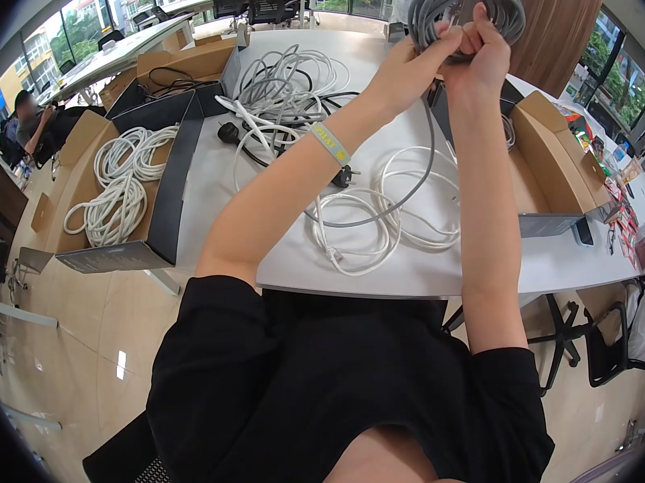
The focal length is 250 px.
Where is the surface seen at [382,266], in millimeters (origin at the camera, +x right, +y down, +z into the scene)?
(78, 34, 316)

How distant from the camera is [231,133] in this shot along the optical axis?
38.5cm

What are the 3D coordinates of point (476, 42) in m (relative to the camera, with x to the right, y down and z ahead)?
(0.146, -0.187, 0.142)

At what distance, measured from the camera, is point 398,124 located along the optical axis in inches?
16.18

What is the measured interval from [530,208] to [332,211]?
37.7cm

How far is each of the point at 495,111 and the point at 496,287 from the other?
18.6cm

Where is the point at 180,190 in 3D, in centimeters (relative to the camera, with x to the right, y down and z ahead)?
(-22.6, -7.6, 34.1)

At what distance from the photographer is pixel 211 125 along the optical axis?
423mm

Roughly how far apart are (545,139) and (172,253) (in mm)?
749

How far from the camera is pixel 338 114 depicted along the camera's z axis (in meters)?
0.194

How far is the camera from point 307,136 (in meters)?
0.216

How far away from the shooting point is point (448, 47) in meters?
0.141

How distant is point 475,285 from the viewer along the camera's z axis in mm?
247

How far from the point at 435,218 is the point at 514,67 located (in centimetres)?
177.4

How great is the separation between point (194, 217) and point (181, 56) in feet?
2.324

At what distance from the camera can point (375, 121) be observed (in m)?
0.193

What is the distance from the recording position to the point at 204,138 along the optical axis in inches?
15.98
